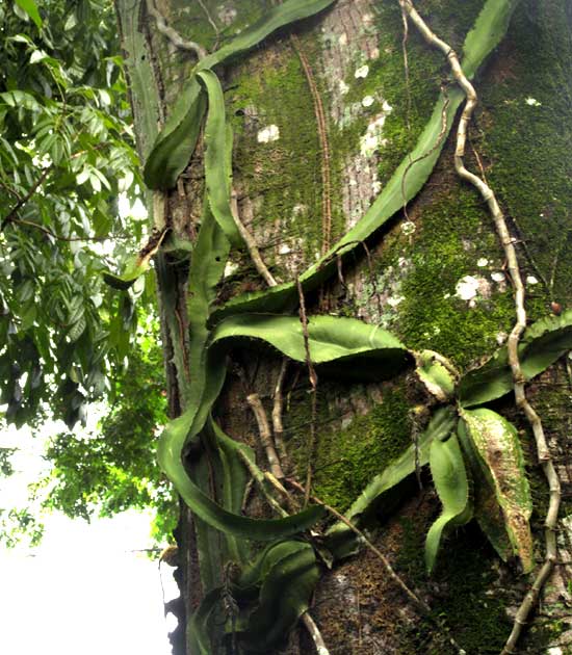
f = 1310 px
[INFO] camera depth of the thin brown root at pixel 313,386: 161 cm.
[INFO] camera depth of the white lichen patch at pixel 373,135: 177 cm.
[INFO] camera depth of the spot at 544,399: 153 cm.
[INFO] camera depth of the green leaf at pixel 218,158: 184 cm.
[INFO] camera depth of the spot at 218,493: 169 cm.
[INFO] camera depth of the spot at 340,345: 162 cm.
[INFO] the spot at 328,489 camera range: 158 cm.
